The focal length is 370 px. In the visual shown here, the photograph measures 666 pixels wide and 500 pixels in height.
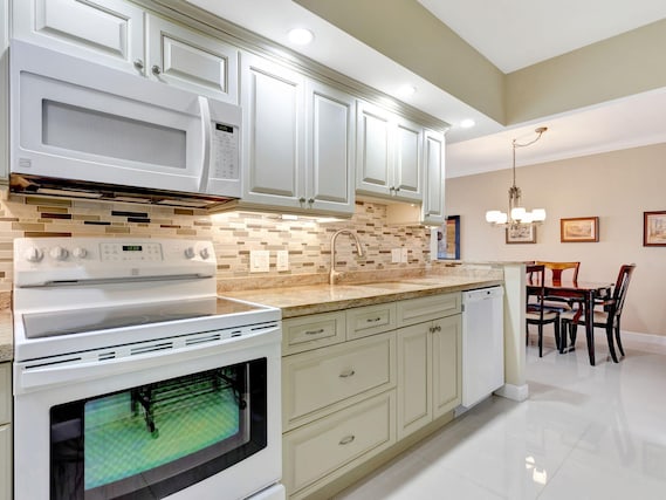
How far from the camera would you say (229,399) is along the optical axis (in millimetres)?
1339

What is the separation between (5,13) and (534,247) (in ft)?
19.6

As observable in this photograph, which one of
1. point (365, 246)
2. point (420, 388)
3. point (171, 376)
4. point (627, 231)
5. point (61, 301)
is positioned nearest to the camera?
point (171, 376)

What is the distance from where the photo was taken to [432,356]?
2165 mm

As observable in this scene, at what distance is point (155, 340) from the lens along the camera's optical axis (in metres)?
1.12

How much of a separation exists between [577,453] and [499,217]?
9.98 ft

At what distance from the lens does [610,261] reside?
15.8 ft

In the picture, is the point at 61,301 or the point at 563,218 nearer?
the point at 61,301

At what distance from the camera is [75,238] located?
4.89ft

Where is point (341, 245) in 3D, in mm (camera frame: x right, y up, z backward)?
(55, 33, -2565)

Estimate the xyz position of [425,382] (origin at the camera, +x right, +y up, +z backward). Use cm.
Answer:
(53, -76, -213)

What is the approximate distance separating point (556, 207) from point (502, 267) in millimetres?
3098

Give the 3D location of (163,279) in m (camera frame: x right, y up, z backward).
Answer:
(-0.78, -0.13, -1.68)

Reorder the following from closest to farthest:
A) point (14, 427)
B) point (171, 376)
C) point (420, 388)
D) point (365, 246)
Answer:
point (14, 427) < point (171, 376) < point (420, 388) < point (365, 246)

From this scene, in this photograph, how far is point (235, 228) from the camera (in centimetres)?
200

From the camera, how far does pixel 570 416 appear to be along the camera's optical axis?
2.54 metres

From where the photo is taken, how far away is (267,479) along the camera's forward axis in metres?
1.39

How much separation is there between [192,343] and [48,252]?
2.46 feet

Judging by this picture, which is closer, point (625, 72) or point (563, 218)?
point (625, 72)

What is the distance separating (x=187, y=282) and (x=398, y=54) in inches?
64.4

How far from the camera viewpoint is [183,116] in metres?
1.45

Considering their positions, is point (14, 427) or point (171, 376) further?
point (171, 376)

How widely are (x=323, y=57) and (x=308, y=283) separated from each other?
1295mm
